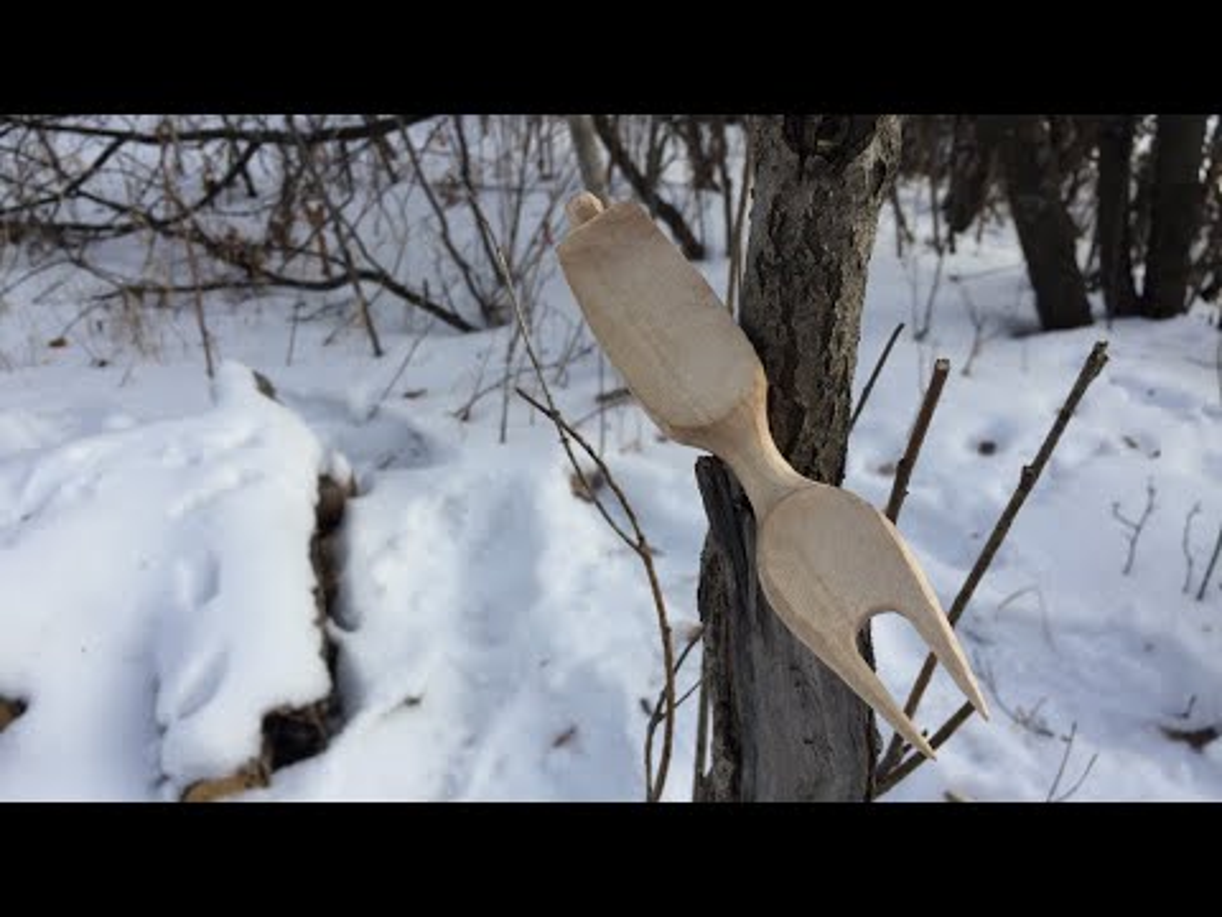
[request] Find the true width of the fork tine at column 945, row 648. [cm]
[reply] 1.1 centimeters, roughly.
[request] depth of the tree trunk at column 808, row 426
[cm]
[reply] I'd say 52.6 centimeters.
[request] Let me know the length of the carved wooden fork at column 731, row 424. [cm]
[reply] Estimated 26.2 centimeters.
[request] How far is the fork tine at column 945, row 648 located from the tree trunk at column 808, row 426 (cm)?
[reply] Roughly 13.0 centimeters.
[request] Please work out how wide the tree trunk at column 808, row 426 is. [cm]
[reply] Somewhere near 6.2 centimeters.
